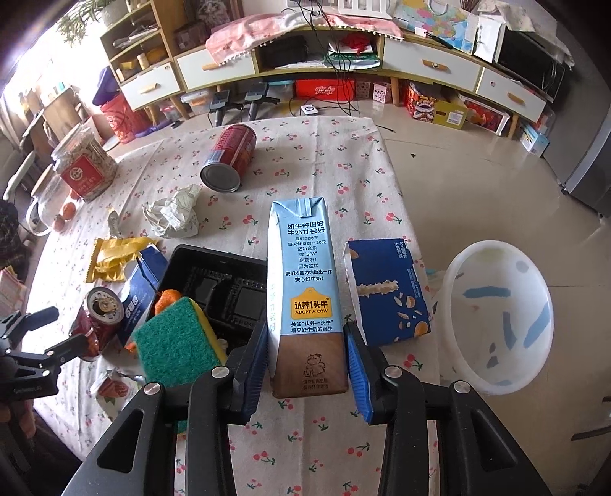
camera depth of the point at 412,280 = 18.6 cm
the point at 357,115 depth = 85.1 cm
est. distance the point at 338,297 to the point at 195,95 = 129.5 cm
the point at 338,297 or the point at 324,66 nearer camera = the point at 338,297
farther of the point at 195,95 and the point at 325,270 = the point at 195,95
